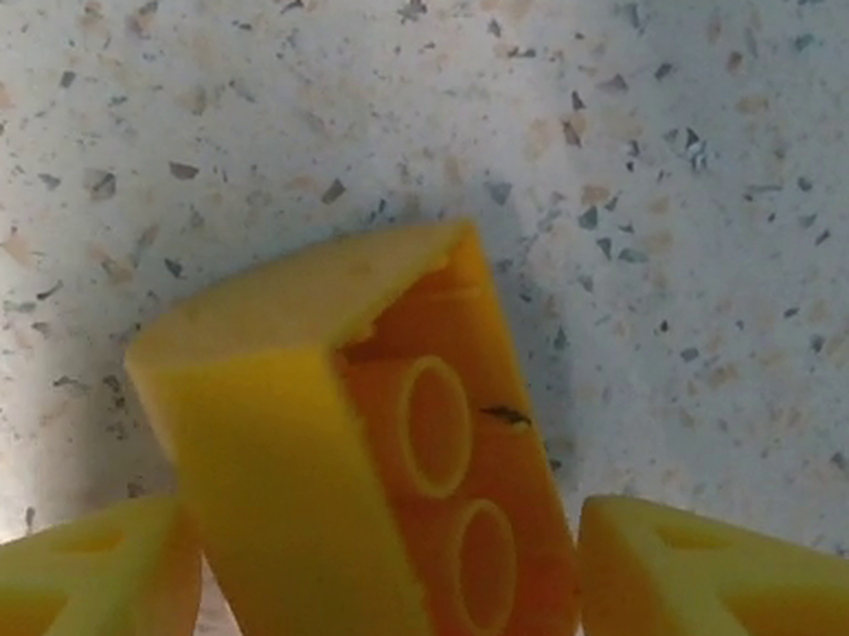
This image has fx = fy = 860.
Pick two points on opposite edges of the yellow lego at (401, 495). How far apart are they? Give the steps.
Actual span ≈ 3.6 cm
Endpoints: (207, 556), (542, 452)
Span in the image = √((542 − 207)² + (556 − 452)²) = 351 px
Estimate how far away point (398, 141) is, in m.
0.100
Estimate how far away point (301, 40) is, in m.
0.097
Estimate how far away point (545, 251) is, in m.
0.105
